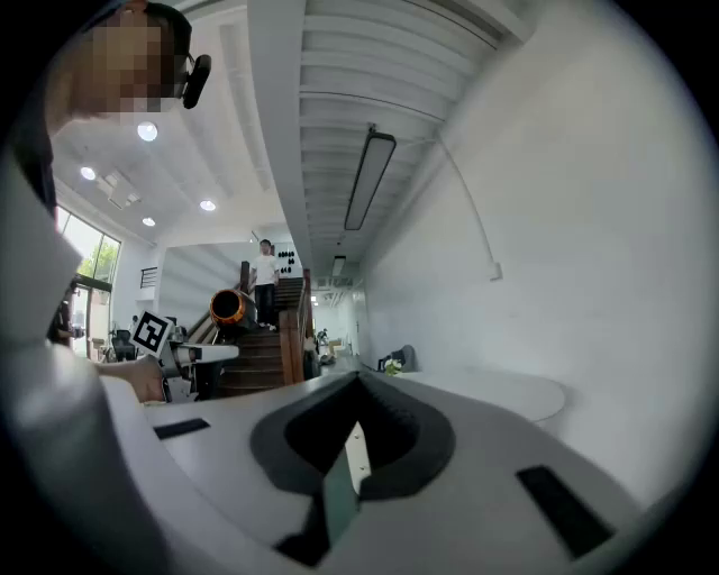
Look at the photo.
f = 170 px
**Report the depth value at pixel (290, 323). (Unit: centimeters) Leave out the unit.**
135.6

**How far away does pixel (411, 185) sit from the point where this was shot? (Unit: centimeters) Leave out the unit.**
161.9

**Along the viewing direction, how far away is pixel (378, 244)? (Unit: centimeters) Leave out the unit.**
276.6

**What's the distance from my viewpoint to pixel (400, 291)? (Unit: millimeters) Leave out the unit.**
2063

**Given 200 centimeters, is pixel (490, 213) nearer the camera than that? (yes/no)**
yes

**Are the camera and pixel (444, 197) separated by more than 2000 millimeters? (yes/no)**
no

